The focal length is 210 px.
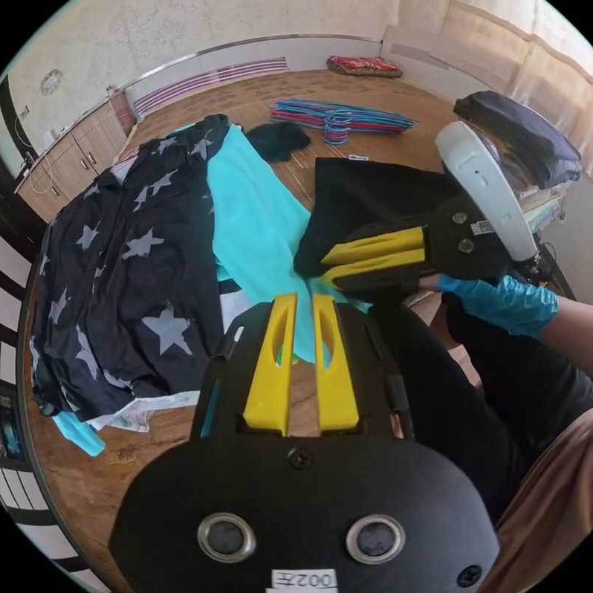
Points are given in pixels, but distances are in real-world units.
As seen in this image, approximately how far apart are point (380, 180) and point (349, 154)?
0.532 ft

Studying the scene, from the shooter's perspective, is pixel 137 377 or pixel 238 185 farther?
pixel 238 185

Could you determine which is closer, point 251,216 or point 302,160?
point 251,216

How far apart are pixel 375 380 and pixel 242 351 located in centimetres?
5.5

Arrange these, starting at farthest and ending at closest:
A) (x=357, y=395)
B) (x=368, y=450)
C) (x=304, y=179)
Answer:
(x=304, y=179) > (x=357, y=395) > (x=368, y=450)

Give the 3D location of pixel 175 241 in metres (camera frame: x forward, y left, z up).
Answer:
(0.289, 0.188, 0.084)

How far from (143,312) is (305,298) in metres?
0.23

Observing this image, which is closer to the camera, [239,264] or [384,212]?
[239,264]

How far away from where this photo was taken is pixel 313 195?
0.42m

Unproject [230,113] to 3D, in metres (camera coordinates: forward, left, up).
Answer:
(0.747, 0.330, 0.867)

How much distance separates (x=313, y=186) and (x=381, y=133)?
1.458 feet

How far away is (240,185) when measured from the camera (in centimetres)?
33.9

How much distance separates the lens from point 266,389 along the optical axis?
0.07 meters

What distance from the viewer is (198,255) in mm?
268

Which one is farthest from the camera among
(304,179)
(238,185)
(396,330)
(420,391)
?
(304,179)

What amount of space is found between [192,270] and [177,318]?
0.07 metres

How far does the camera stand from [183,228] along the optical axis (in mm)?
295

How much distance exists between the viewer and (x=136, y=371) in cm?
25.1

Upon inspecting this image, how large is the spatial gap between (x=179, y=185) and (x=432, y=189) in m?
0.57

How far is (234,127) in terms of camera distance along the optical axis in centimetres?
42.4

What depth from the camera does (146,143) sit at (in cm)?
41.0

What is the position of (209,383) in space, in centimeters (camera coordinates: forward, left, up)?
(7.3, 3.4, -3.3)

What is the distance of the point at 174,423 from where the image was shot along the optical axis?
0.79 m
